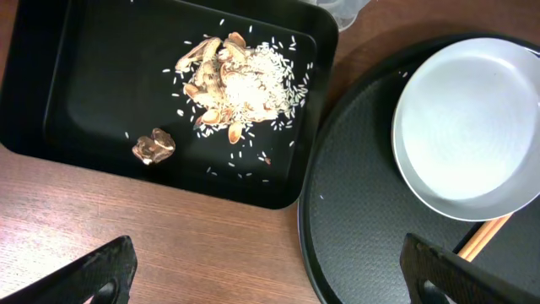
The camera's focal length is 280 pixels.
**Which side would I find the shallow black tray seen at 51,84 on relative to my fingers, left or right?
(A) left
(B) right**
(A)

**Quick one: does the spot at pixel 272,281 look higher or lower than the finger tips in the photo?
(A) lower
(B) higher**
(A)

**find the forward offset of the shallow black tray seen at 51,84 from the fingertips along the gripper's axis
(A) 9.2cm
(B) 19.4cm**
(B)

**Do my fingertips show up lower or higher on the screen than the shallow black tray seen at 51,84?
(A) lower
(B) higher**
(A)

